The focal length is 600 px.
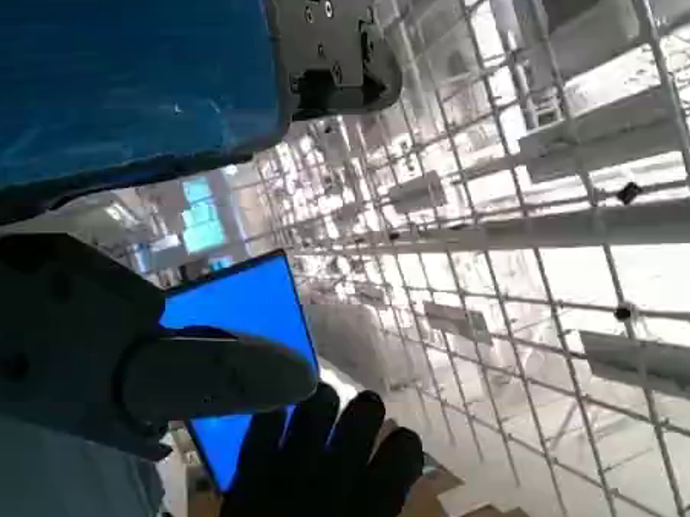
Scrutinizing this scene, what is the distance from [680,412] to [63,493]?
123.62 inches

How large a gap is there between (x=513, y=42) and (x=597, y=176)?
893 millimetres

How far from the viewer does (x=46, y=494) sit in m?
1.05

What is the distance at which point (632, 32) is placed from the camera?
9.033 ft

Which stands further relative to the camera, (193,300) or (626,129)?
(626,129)

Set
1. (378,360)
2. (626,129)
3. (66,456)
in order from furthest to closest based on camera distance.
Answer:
1. (378,360)
2. (626,129)
3. (66,456)

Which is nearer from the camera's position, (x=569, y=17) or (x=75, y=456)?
(x=75, y=456)

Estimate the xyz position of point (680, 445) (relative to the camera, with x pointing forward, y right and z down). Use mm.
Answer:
(3273, 1742, 980)

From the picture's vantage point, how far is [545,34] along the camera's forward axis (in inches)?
124.94

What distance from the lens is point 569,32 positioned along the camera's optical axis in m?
3.06

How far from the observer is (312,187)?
564.2 centimetres

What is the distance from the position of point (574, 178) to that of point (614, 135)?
0.40 m

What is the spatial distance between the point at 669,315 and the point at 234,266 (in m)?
2.57

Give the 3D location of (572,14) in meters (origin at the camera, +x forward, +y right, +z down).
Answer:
(3.006, 1.101, -1.187)

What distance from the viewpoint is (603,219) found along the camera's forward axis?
10.558ft

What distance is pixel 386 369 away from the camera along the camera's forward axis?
5669 mm

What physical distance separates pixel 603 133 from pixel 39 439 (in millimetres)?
2903

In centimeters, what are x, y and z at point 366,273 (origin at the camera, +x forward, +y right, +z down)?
(564.9, 18.8, 13.5)

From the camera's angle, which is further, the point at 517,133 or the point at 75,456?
the point at 517,133

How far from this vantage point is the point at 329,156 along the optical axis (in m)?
5.63

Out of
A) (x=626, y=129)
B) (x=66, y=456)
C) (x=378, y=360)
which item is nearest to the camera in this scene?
(x=66, y=456)

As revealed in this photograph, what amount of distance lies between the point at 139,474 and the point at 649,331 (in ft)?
9.69

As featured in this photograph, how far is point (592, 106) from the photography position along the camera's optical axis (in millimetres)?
3103
